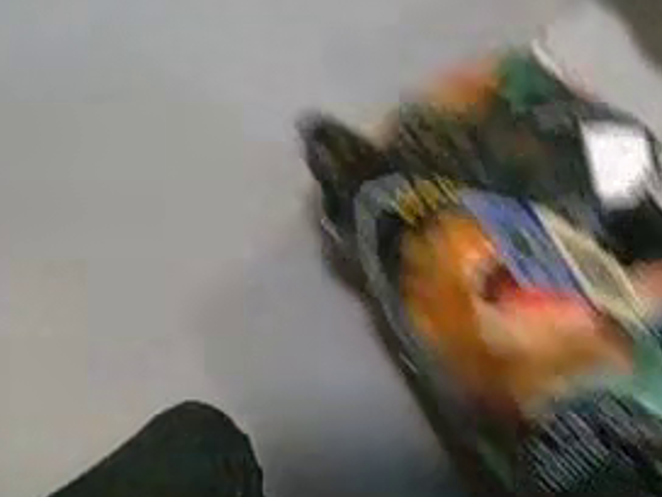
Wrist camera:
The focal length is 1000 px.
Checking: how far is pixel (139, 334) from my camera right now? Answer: 164 millimeters
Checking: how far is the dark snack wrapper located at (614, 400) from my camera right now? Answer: 109 millimeters
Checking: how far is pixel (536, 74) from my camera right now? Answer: 158 millimeters
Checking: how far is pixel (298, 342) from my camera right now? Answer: 158 millimeters
